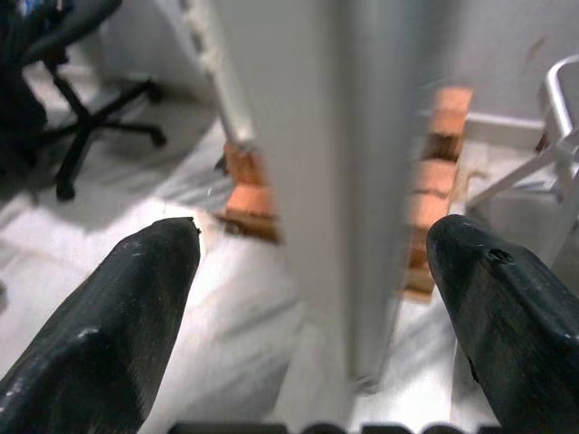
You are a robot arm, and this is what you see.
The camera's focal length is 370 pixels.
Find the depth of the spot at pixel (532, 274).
From where the picture was taken, the spot at pixel (532, 274) is about 6.7 cm away.
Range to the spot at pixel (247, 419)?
The spot at pixel (247, 419) appears at a camera distance of 74.5 cm.
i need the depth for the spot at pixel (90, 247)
Relative to the camera, the spot at pixel (90, 247) sits at a depth of 106.4 cm.
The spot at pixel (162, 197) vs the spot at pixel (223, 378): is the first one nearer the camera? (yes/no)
No.
